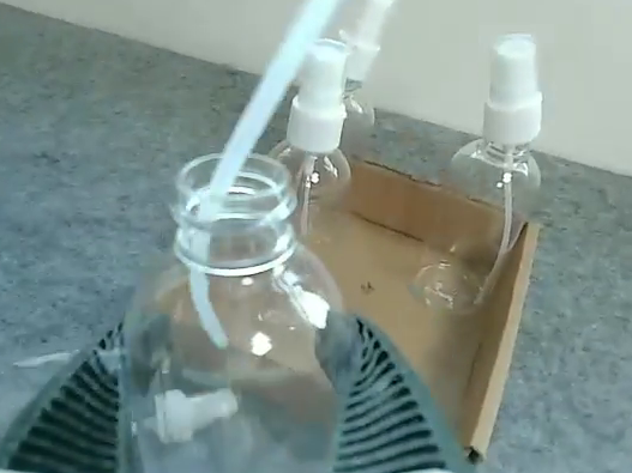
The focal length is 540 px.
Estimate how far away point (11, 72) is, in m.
0.465
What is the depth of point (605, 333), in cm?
29.1
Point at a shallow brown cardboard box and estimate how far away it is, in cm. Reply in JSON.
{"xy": [372, 252], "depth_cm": 32.4}
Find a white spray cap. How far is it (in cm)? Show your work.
Location: (513, 107)
Edges: (511, 144), (518, 33)
Span in pixels = √((518 − 511)² + (144 − 33)²) = 111 px
Real span ≈ 4.5 cm
Depth = focal length × real span / span in pixels = 540 × 4.5 / 111 = 21.9 cm
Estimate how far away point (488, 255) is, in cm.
30.6
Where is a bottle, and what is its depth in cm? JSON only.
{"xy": [494, 173], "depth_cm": 24.5}
